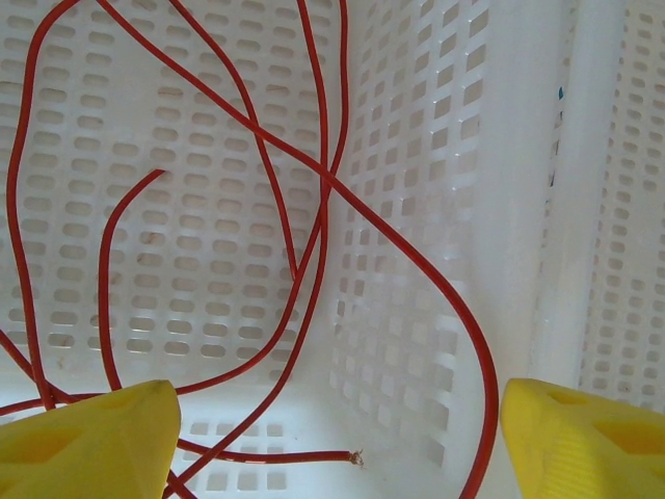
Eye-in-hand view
Query: Please determine how far apart pixel (452, 453) and pixel (215, 178) are. I need it in inches.
Result: 5.7in.
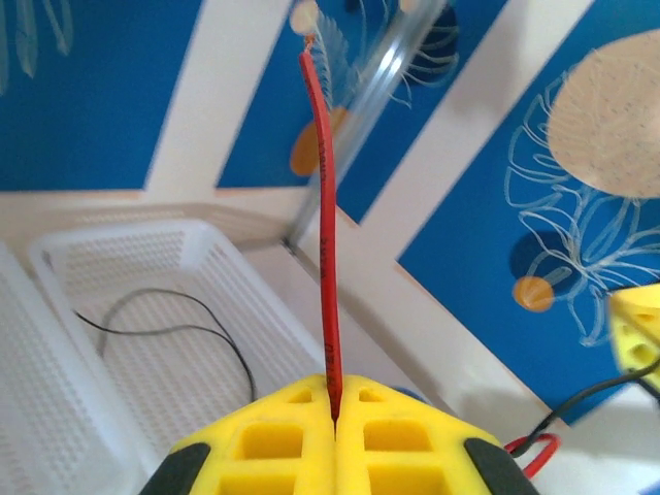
Query: Please determine how far apart pixel (627, 189) and the basket at (61, 361) are. I need it in inches.
Result: 29.6in.
